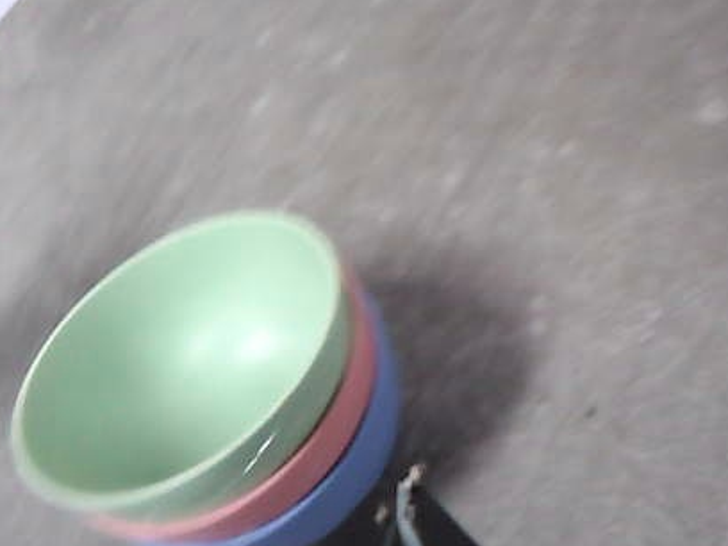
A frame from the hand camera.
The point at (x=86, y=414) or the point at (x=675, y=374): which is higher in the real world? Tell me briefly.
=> The point at (x=86, y=414) is higher.
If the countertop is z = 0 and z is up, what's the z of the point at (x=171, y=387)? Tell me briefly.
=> Its height is 4.8 centimeters.
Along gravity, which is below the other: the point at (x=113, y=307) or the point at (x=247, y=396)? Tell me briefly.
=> It's the point at (x=247, y=396).
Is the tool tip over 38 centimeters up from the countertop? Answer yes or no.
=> No
